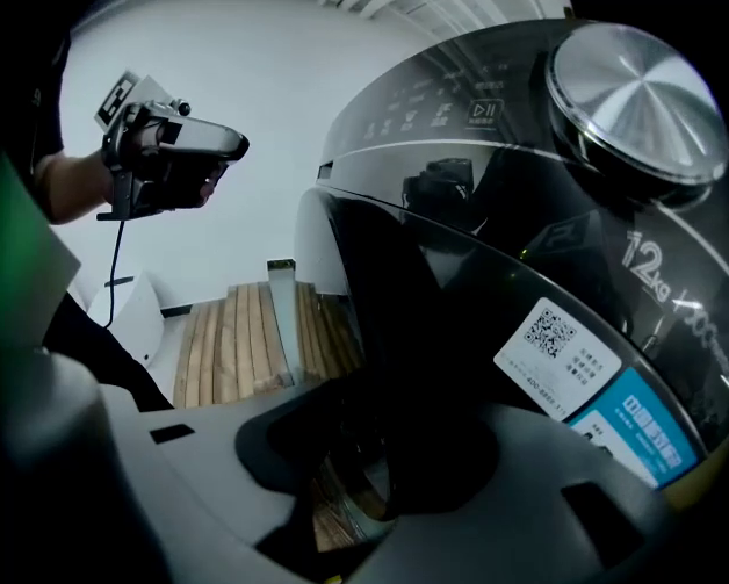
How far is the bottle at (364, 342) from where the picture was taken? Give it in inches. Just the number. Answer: no bottle visible
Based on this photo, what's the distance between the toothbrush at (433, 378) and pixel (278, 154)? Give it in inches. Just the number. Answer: toothbrush not visible
Where in the image do you see any wooden slats, and how far from the camera (in inches)? Answer: (245, 333), 35.6 inches
